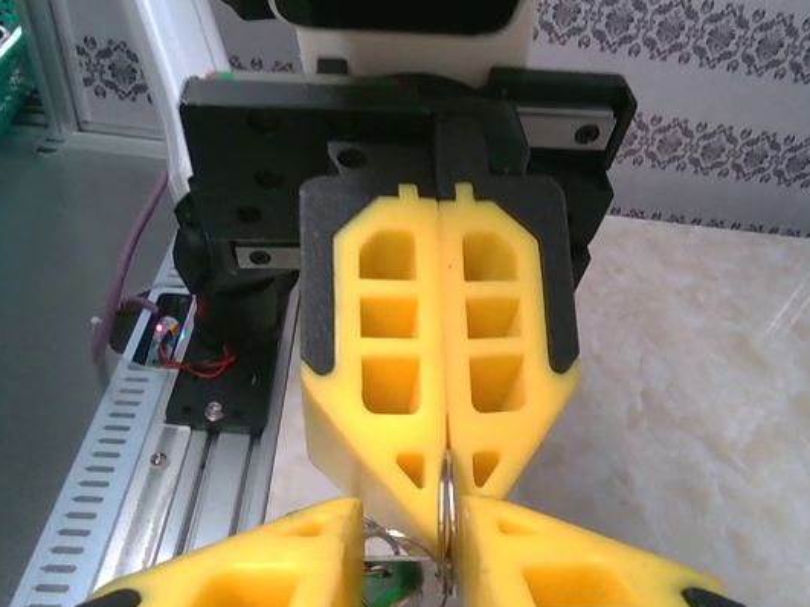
Prompt: What advance is still needed to bring the fingertips level with the perforated silvery strip located at (60, 575), in centimetres? No need to be exact. Use a full sentence.
Response: Moving straight along its axis, the tool tip reaches the level of the perforated silvery strip located at (60, 575) after 17 centimeters.

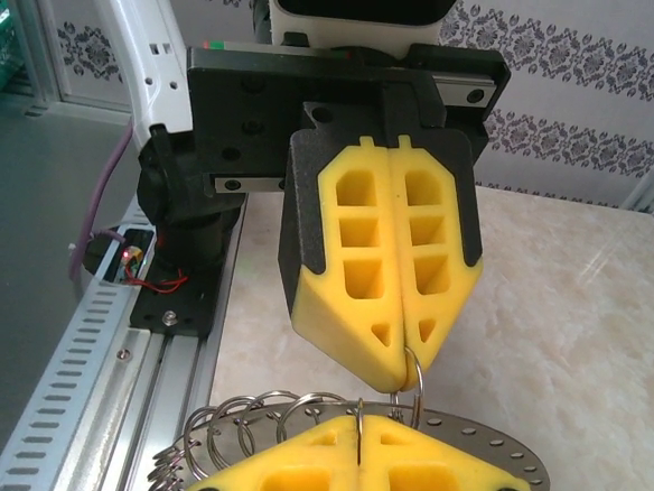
Prompt: What advance is still needed to bring the fingertips level with the perforated silvery strip located at (34, 454), in centimetres? No need to be exact. Use a full sentence.
Response: Moving straight along its axis, the tool tip reaches the level of the perforated silvery strip located at (34, 454) after 15 centimeters.

